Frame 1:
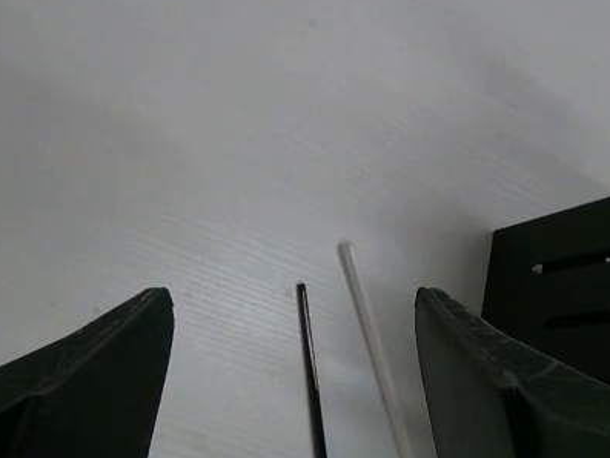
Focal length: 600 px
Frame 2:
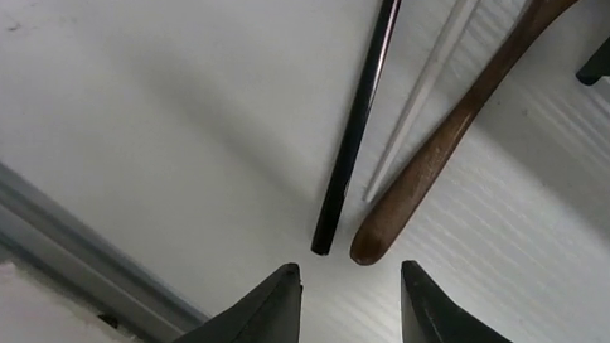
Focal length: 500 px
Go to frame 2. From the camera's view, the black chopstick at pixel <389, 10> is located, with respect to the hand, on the right.
